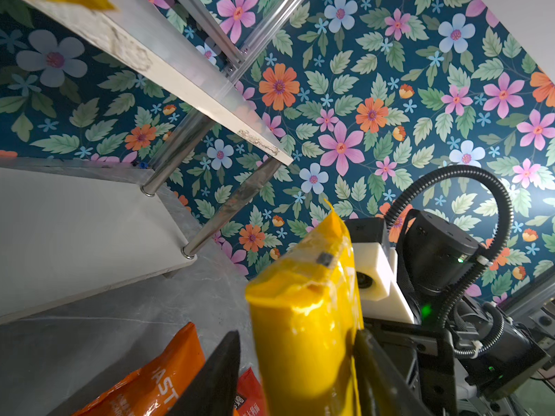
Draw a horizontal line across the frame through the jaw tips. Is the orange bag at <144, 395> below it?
yes
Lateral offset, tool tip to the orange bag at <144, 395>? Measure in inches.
7.4 to the left
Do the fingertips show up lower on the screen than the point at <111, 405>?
no
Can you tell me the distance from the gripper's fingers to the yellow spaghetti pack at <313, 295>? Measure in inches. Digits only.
1.6
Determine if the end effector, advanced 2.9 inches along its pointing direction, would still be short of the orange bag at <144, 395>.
yes
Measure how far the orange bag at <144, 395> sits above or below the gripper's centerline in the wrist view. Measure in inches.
8.9 down
